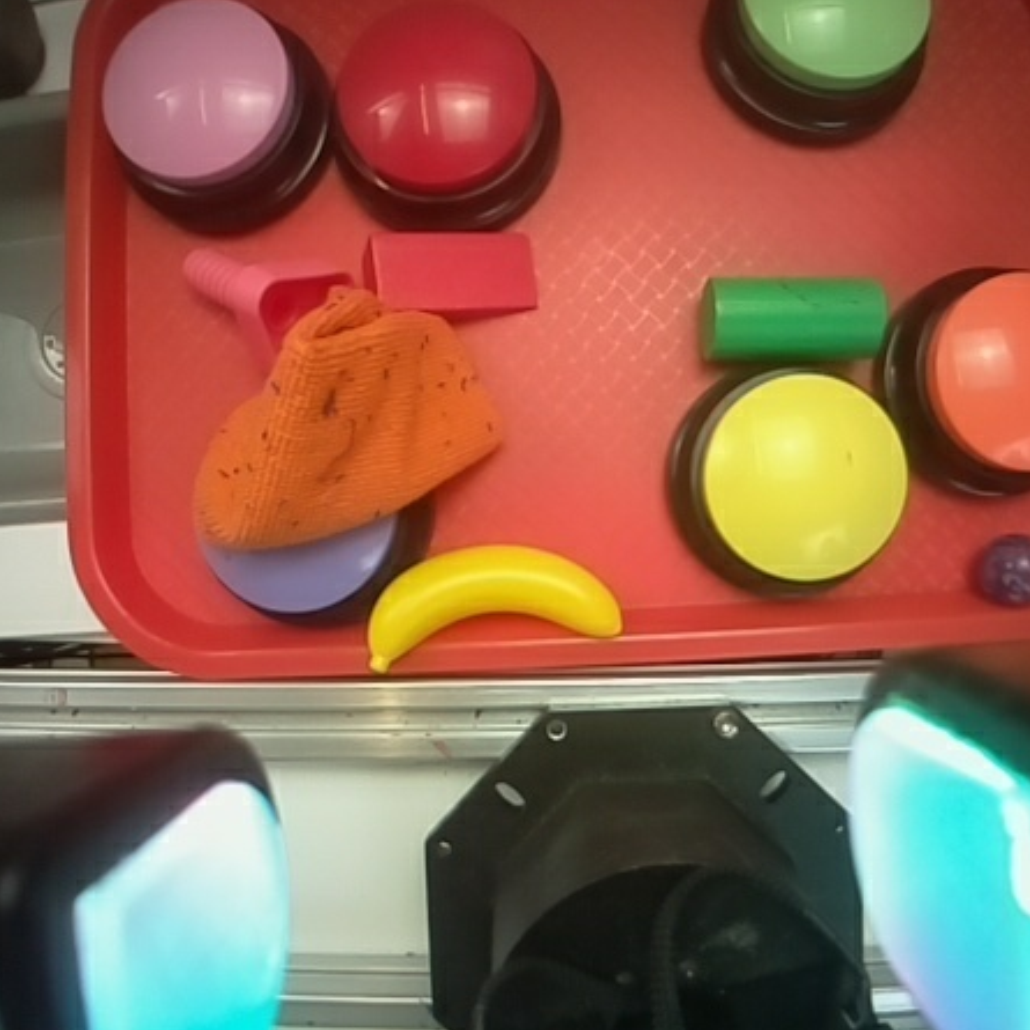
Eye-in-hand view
the yellow button at column 804, row 471 width across (cm) = 7.2
depth at the yellow button at column 804, row 471 (cm) = 25.1
distance between the yellow button at column 804, row 471 and the green cylinder at column 799, row 318 (cm) = 5.4
the green cylinder at column 799, row 318 camera distance (cm) = 26.1
